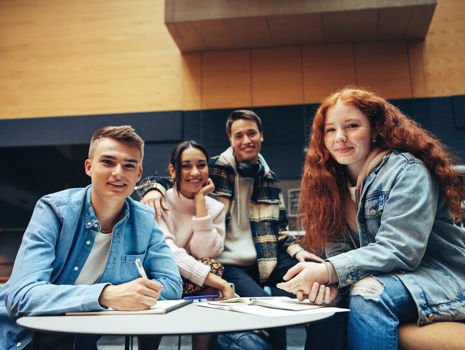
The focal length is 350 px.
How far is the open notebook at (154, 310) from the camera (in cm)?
96.6
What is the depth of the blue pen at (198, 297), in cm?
125.9
